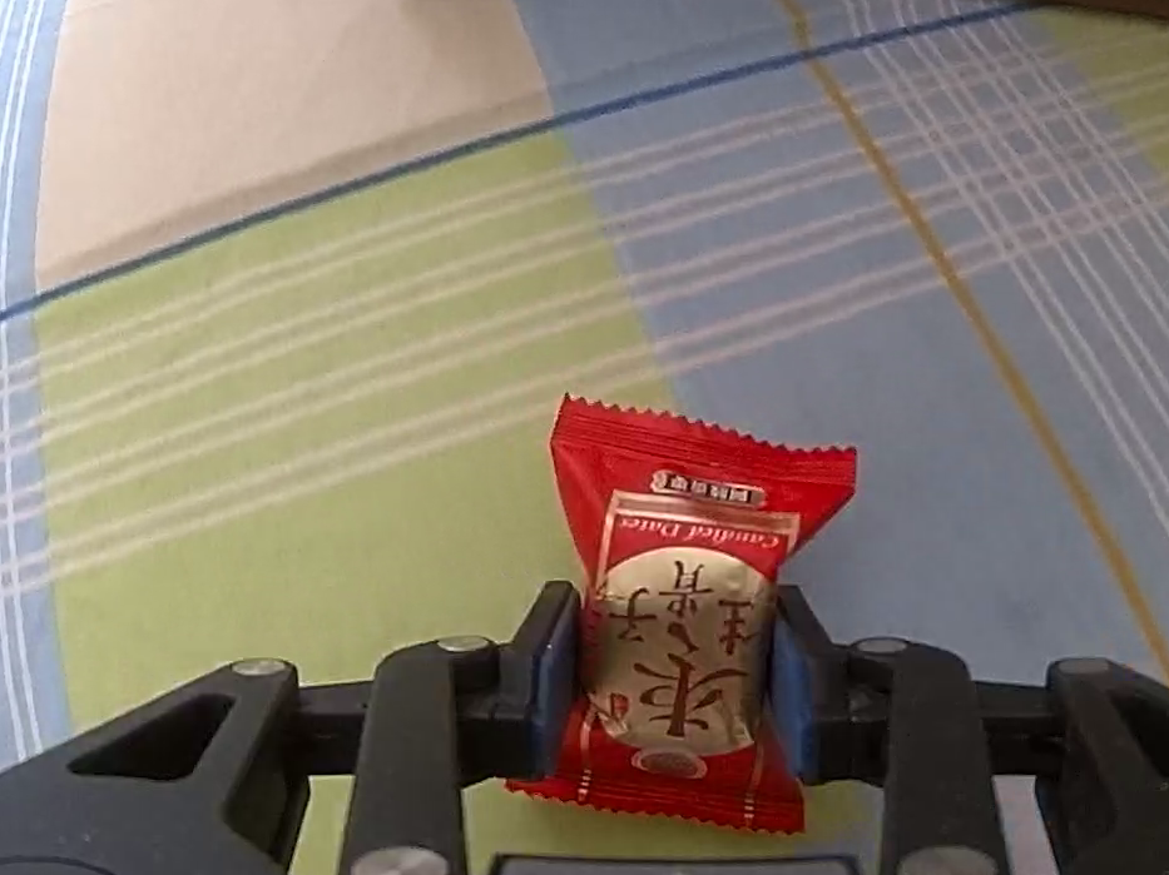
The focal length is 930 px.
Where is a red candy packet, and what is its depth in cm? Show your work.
Location: (683, 515)
Opposite edges: (649, 813), (708, 424)
Size in pixels = √((708 − 649)² + (813 − 424)²) = 393 px
Physical size ≈ 6.6 cm
Depth = focal length × physical size / size in pixels = 930 × 6.6 / 393 = 15.6 cm
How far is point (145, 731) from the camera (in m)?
0.079
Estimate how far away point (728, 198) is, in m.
0.218
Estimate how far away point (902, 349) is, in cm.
20.1
